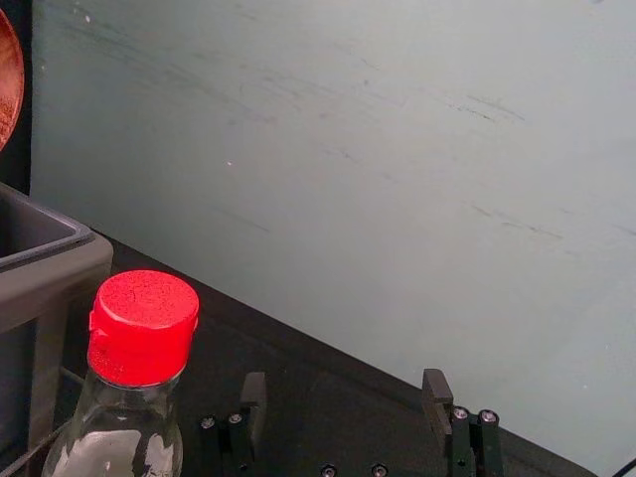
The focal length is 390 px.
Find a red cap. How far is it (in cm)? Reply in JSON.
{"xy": [142, 323], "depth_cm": 10.2}
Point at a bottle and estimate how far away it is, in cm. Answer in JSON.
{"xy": [122, 432], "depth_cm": 12.1}
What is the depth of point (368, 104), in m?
0.592
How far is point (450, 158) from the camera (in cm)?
58.6
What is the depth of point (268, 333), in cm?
38.4
